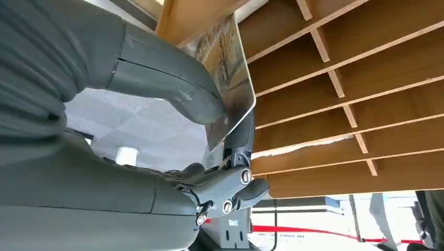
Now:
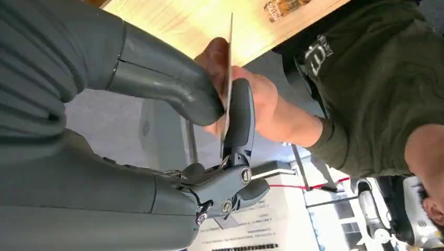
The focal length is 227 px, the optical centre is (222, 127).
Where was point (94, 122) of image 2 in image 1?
[161, 134]
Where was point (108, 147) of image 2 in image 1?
[166, 155]
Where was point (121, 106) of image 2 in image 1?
[188, 126]
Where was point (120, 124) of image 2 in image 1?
[183, 139]
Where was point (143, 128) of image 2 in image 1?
[210, 161]
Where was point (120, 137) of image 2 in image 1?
[179, 149]
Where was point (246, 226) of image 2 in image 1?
out of view
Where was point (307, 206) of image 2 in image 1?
out of view
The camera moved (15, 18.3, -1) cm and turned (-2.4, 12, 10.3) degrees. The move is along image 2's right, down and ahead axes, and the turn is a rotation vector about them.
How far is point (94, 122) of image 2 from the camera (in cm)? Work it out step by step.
Match in image 1: (161, 134)
Lens distortion: small
Without the rotation = (161, 134) rotated by (2.4, -12, -10.3) degrees = (108, 141)
Parallax in y = 141 - 122 = 19 px
Pixels from centre = 141 - 127 = 14 px
Depth = (focal length * move down - pixels from centre * move ahead) / parallax = (227 * 18.3 - 14 * (-1)) / 19 = (4154.1 - (-14)) / 19 = 4168.1 / 19 = 219.4 cm
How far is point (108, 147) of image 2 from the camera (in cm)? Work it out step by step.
Match in image 1: (166, 155)
Lens distortion: small
Without the rotation = (166, 155) rotated by (2.4, -12, -10.3) degrees = (118, 162)
Parallax in y = 162 - 147 = 15 px
Pixels from centre = 162 - 127 = 35 px
Depth = (focal length * move down - pixels from centre * move ahead) / parallax = (227 * 18.3 - 35 * (-1)) / 15 = (4154.1 - (-35)) / 15 = 4189.1 / 15 = 279.3 cm
